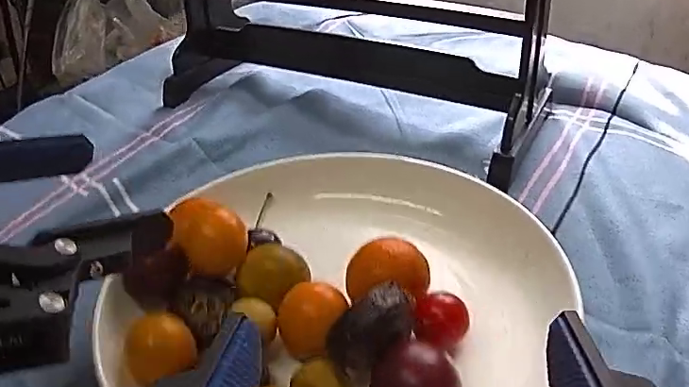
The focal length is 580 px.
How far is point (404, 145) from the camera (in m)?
0.485
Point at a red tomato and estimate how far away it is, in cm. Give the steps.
Location: (441, 318)
Edge pixels: (416, 308), (468, 330)
Apparent size = sqrt((468 - 416)^2 + (330 - 308)^2) = 56 px
Physical size ≈ 2.8 cm
Depth = focal length * physical size / apparent size = 580 * 2.8 / 56 = 29.0 cm
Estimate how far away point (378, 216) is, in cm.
37.8
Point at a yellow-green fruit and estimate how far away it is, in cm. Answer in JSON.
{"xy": [320, 382], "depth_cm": 24.7}
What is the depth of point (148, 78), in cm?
58.0
